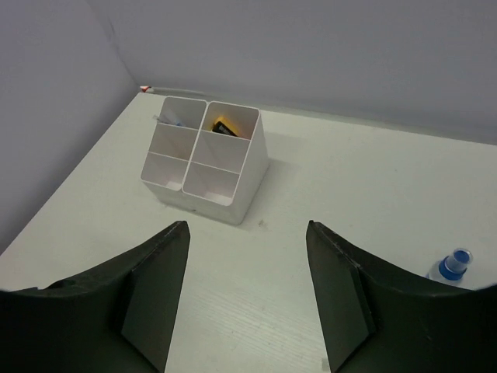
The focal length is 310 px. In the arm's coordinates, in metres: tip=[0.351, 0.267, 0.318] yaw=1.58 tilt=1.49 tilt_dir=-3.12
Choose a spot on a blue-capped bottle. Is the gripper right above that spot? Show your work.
Blue-capped bottle: pixel (450, 266)
Going straight down, the gripper lands at: (300, 341)
Gap right in the picture ≈ 0.168 m
Gap up in the picture ≈ 0.045 m
Picture right, in the arm's axes = (cos(yaw), sin(yaw)) = (cos(1.58), sin(1.58)) = (-0.009, 1.000)
Picture up, in the arm's axes = (-sin(yaw), cos(yaw)) = (-1.000, -0.009)
Move = gap right × picture right + gap up × picture up = 0.168 × (-0.009, 1.000) + 0.045 × (-1.000, -0.009) = (-0.047, 0.168) m
New position = tip + move = (0.351, 0.267) + (-0.047, 0.168) = (0.304, 0.435) m
Distance to move = √((-0.047)² + 0.168²) = 0.174 m
Lined up (within 0.02 m)? 0.174 ≥ 0.02, so no
